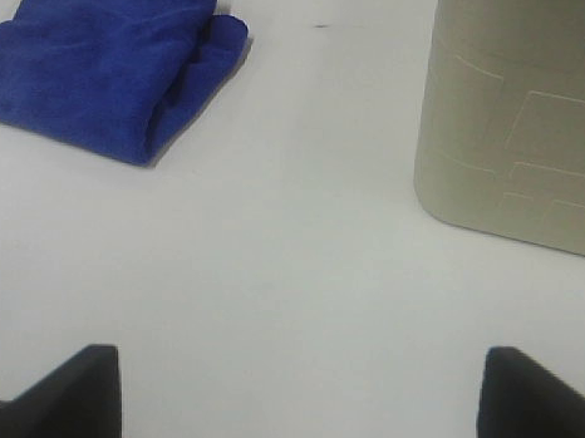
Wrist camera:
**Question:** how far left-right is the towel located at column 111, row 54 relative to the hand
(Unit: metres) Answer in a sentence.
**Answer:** The left/right displacement of the towel located at column 111, row 54 relative to the tool tip is 0.128 m left.

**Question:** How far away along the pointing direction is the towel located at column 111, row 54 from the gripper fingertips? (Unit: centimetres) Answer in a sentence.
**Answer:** Moving straight along its axis, the tool tip reaches the level of the towel located at column 111, row 54 after 36.2 cm.

